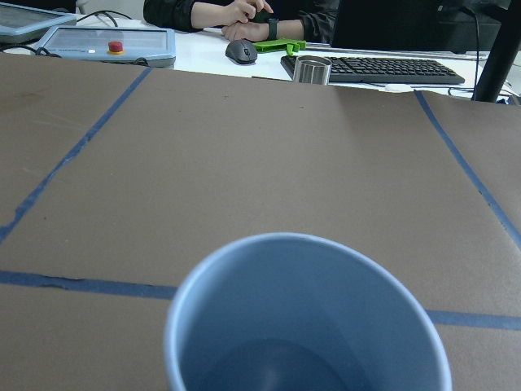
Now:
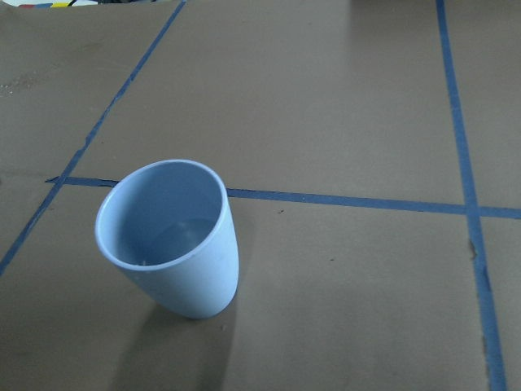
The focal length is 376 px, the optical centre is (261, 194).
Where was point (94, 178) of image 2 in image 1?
[29, 273]
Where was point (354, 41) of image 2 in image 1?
[356, 130]
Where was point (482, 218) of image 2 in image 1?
out of view
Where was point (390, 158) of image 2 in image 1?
[454, 259]
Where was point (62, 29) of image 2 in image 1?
out of view
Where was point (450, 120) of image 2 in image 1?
[495, 219]
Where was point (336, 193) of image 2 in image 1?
hidden
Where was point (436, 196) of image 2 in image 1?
out of view
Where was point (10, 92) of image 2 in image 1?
out of view
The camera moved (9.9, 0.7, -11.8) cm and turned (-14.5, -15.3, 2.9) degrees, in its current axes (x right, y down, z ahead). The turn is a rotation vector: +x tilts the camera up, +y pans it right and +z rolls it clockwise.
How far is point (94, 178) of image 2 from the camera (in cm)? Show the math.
In image 1: (29, 273)
Lens distortion: small
Without the rotation = (29, 273) rotated by (14.5, 15.3, -2.9) degrees = (155, 181)
Disparity in x = 155 - 94 = 61 px
Pixels from centre = 155 - 261 = -106 px
Depth = (focal length · move right - pixels from centre · move ahead) / disparity = (376 · 9.9 - (-106) · (-11.8)) / 61 = (3722.4 - 1250.8) / 61 = 2471.6 / 61 = 40.5 cm
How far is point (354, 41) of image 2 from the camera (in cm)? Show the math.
In image 1: (356, 130)
Lens distortion: small
Without the rotation = (356, 130) rotated by (14.5, 15.3, -2.9) degrees = (482, 1)
Disparity in x = 482 - 354 = 128 px
Pixels from centre = 482 - 261 = 221 px
Depth = (focal length · move right - pixels from centre · move ahead) / disparity = (376 · 9.9 - 221 · (-11.8)) / 128 = (3722.4 - (-2607.8)) / 128 = 6330.2 / 128 = 49.5 cm
